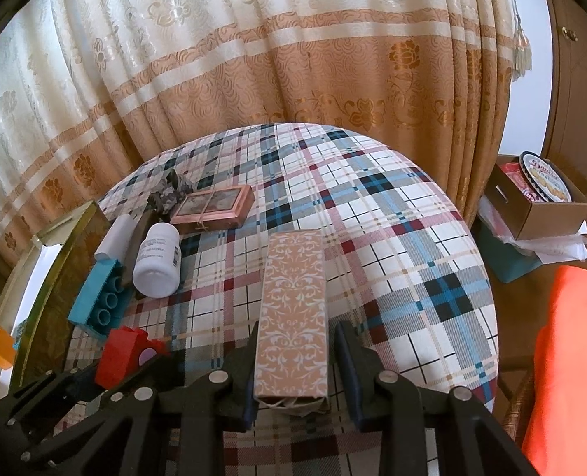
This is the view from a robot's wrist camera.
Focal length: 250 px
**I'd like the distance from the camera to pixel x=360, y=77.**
Approximately 450 millimetres

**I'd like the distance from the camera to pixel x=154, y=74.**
Approximately 338 millimetres

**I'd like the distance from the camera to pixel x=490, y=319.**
Approximately 95 millimetres

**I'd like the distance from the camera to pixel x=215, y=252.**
Approximately 191 millimetres

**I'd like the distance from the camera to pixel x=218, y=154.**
Approximately 329 millimetres

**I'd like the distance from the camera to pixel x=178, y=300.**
Approximately 166 millimetres

